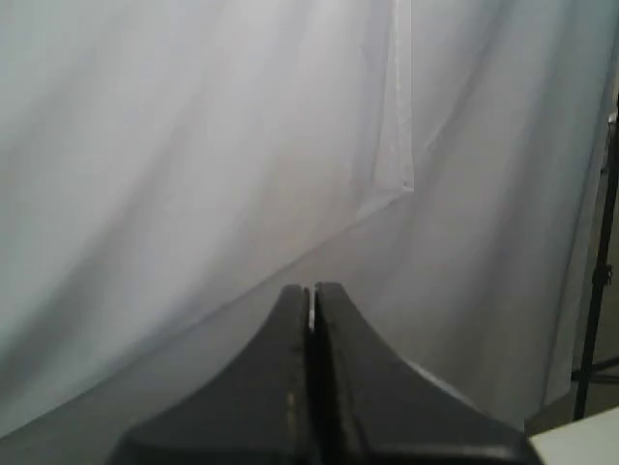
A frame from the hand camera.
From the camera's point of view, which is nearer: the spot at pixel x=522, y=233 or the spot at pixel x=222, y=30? The spot at pixel x=222, y=30 is the nearer one.
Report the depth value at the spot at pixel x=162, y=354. Its depth is about 34.8 in.
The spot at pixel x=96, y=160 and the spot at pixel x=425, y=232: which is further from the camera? The farther one is the spot at pixel x=425, y=232.
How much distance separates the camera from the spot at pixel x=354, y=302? Its depth is about 40.1 in.
